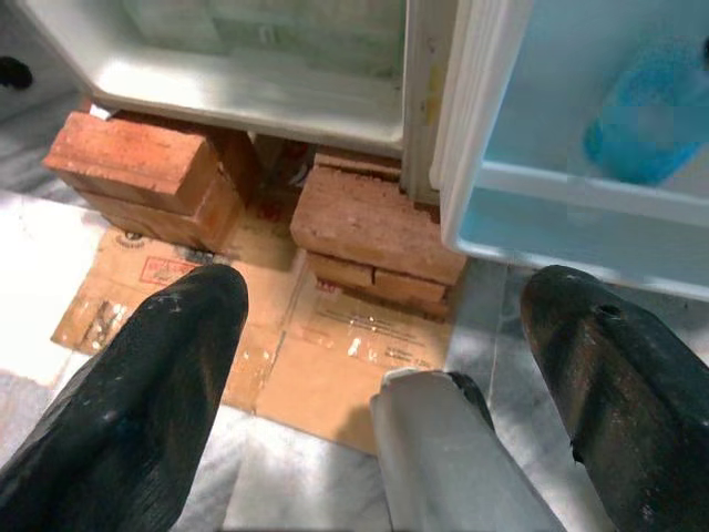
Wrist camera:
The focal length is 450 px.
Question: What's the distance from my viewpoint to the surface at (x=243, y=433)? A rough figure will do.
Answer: 642 millimetres

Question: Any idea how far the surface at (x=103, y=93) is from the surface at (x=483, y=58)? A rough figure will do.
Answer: 513 millimetres

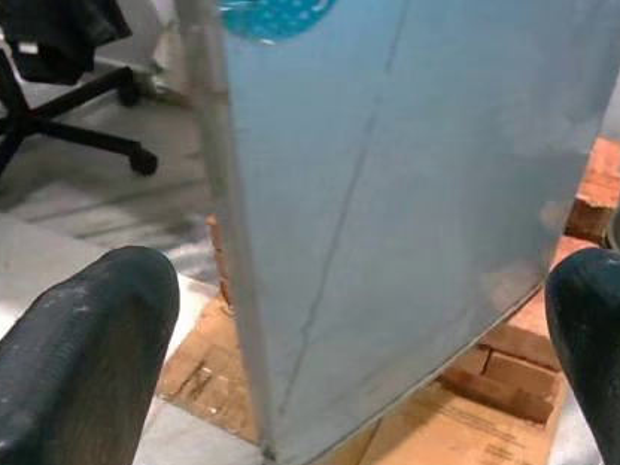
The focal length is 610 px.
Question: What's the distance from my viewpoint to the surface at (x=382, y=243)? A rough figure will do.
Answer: 498 millimetres

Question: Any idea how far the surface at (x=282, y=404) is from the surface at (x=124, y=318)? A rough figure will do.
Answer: 483 millimetres

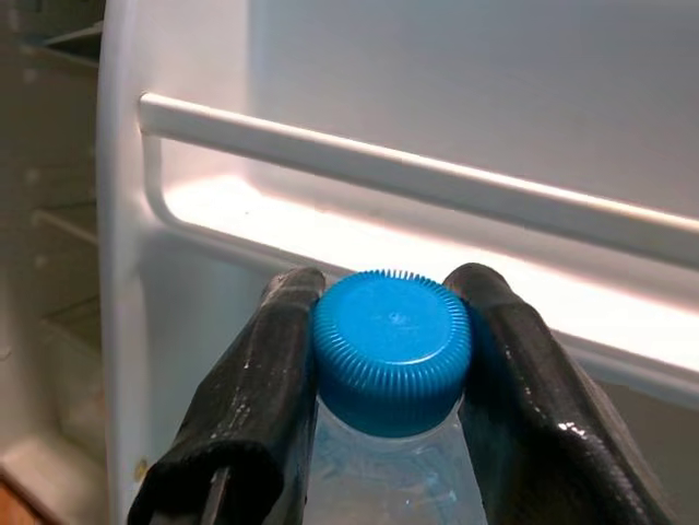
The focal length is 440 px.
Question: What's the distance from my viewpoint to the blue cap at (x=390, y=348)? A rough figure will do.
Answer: 72 millimetres

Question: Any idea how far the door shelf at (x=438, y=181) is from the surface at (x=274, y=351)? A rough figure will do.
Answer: 105 millimetres

